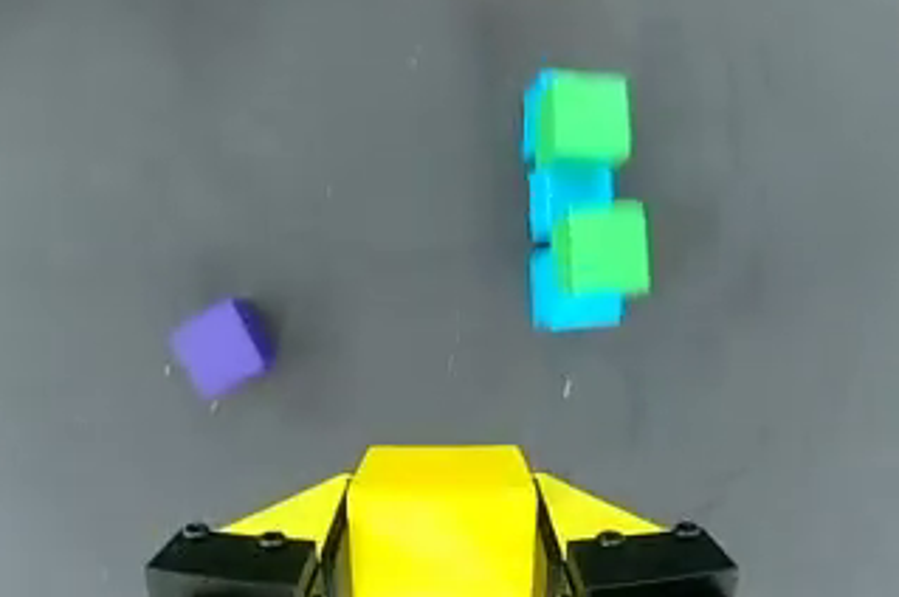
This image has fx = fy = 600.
Q1. Is the breadth of the green cube near (598, 243) smaller than 20 mm?
A1. No

Q2. Now find how far the purple cube near (224, 344) is from the green cube near (598, 243).
A2. 145 mm

Q3. How far does the green cube near (598, 243) lie from the point of view of this shot?
A3. 209 mm

